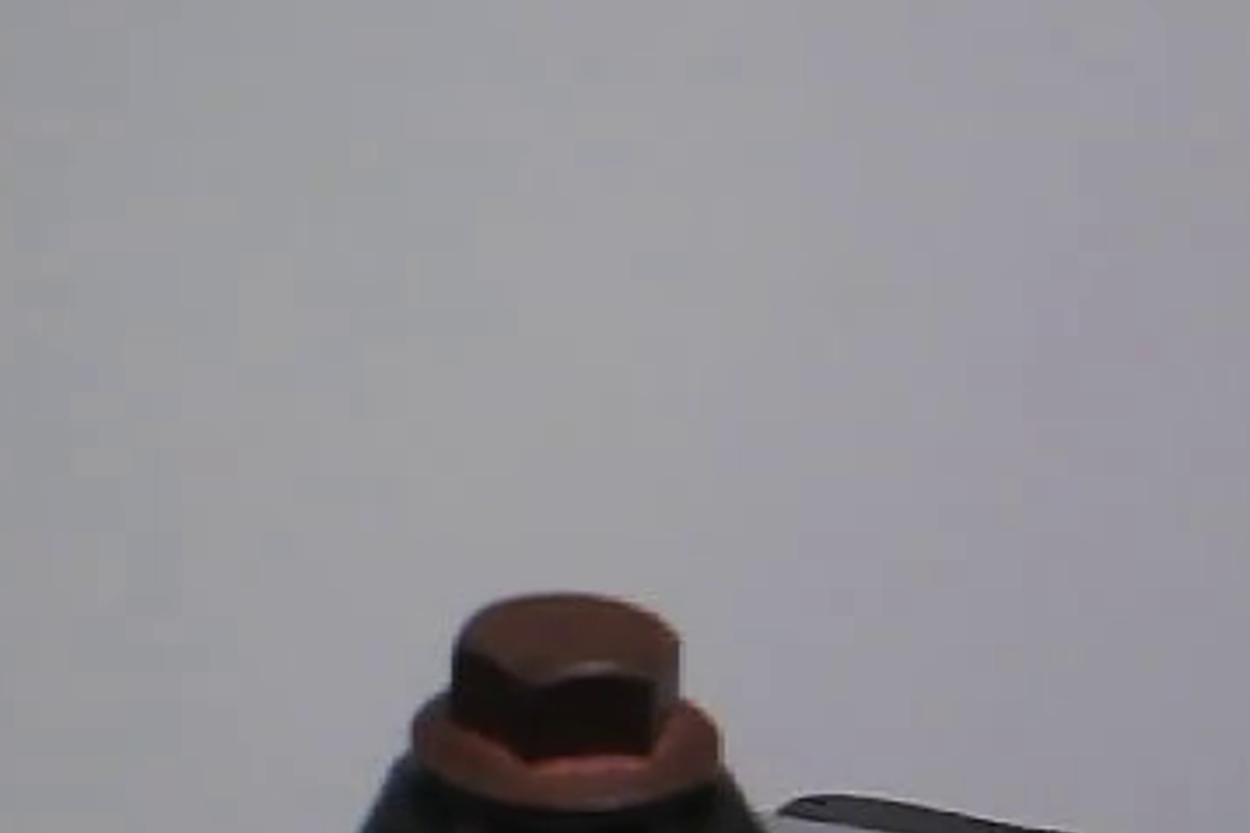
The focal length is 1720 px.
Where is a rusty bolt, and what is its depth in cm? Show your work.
Location: (561, 670)
Opposite edges: (453, 679), (677, 679)
Apparent size = 677 - 453 = 224 px
Real size ≈ 1.4 cm
Distance from the camera = focal length × real size / apparent size = 1720 × 1.4 / 224 = 10.8 cm
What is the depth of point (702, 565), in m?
0.645
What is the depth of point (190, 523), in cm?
68.0
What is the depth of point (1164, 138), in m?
0.602
